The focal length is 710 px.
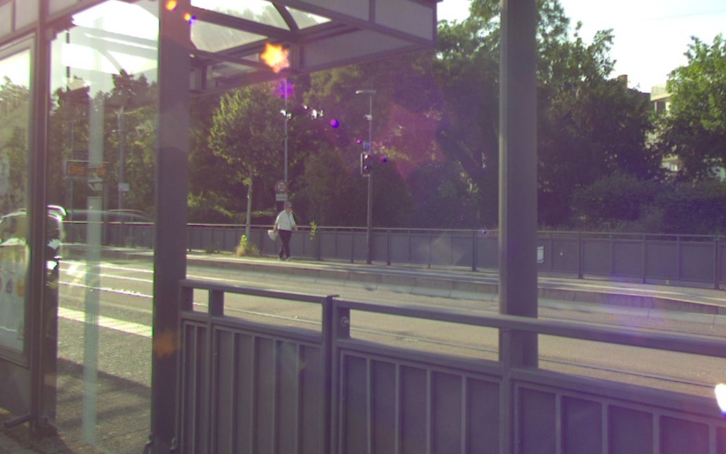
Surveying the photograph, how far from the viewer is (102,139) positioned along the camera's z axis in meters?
3.65

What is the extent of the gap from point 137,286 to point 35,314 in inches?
304

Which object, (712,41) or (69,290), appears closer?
(69,290)

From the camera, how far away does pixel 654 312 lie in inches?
418

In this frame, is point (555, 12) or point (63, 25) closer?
point (555, 12)

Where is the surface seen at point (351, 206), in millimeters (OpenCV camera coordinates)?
(-471, -912, 32013)

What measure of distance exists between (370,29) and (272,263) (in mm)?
16016

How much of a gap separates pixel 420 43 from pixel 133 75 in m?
3.98

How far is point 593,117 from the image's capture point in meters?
32.2

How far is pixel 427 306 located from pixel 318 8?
9356 mm

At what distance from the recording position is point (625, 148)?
3053 centimetres

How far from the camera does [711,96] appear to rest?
27.5 m

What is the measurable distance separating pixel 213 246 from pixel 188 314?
13397 millimetres

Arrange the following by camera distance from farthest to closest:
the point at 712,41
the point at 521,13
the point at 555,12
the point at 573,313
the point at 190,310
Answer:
1. the point at 712,41
2. the point at 190,310
3. the point at 573,313
4. the point at 555,12
5. the point at 521,13

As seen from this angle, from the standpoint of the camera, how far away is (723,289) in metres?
12.3

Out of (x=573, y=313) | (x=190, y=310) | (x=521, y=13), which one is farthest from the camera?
(x=190, y=310)

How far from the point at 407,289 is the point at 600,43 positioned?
104ft

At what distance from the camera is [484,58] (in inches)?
73.3

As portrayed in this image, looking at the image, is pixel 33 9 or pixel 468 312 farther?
pixel 468 312

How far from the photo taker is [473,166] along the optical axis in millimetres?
33466

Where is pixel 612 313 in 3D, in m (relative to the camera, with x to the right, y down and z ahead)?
(3.98, 1.33, 11.07)

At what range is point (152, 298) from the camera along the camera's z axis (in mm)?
14270

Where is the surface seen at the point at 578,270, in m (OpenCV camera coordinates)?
(4.54, 0.91, 14.68)
